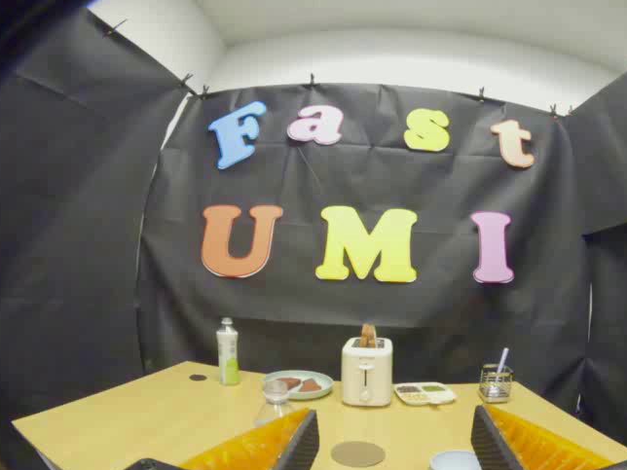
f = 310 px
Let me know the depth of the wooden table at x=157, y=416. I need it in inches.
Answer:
approx. 20.0 in
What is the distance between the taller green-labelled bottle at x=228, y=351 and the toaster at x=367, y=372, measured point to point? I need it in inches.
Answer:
approx. 16.2 in
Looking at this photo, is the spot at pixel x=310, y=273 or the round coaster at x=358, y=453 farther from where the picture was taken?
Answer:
the spot at pixel x=310, y=273
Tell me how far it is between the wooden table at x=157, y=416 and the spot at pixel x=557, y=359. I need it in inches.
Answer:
approx. 51.9 in
